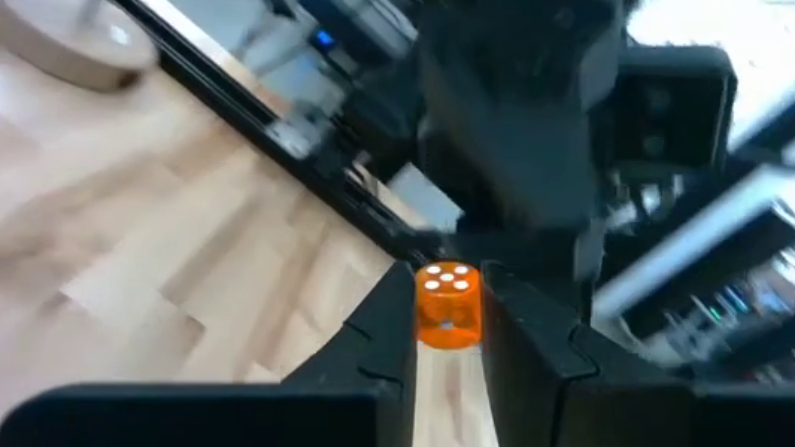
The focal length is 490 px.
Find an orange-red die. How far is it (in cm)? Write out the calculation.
Pixel: (448, 279)
Opposite edges: (448, 261), (448, 347)
Apparent size = 347 − 261 = 86 px
True size ≈ 1.8 cm
Distance = focal length × true size ÷ apparent size = 490 × 1.8 ÷ 86 = 10.3 cm
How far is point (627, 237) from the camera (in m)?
0.605
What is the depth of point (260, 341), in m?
0.383
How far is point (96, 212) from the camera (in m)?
0.360
